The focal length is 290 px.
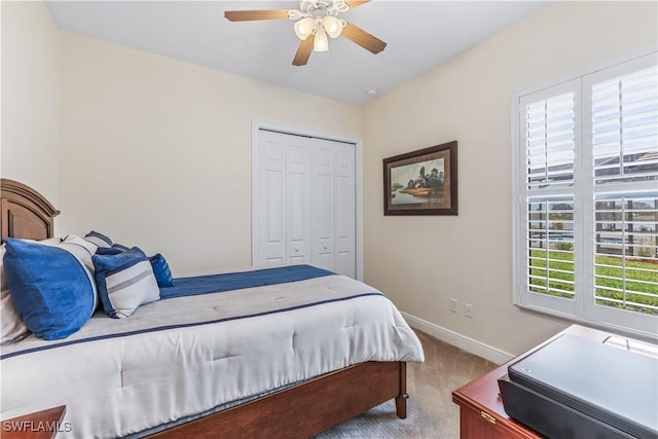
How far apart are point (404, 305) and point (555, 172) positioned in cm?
196

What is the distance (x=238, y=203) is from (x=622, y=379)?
2.98 meters

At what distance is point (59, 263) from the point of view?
3.78ft

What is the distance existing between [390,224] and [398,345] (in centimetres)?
196

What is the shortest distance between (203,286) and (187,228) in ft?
3.69

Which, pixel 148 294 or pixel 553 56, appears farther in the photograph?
pixel 553 56

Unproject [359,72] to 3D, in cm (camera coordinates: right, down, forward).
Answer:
(32, -155, 302)

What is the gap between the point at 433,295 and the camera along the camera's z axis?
2.95m

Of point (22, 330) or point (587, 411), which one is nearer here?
point (587, 411)

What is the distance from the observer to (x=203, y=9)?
6.91 ft

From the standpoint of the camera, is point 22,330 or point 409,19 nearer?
point 22,330

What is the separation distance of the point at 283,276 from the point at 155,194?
150 cm

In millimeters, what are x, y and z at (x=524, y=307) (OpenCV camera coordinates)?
(1512, 683, 2215)

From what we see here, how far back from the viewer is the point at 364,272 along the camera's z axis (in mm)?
3920

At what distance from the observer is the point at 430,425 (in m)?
1.69

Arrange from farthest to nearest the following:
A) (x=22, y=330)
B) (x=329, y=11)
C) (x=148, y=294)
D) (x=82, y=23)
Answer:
(x=82, y=23) → (x=329, y=11) → (x=148, y=294) → (x=22, y=330)

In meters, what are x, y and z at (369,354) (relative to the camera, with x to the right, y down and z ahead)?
(0.23, 0.75, 1.61)

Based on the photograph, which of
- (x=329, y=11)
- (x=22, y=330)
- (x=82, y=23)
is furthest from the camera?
(x=82, y=23)

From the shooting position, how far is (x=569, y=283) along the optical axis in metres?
1.97

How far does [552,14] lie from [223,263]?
345 cm

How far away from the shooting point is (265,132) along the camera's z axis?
3277 millimetres

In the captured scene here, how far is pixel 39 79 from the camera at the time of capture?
196 centimetres

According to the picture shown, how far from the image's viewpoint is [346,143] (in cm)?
387
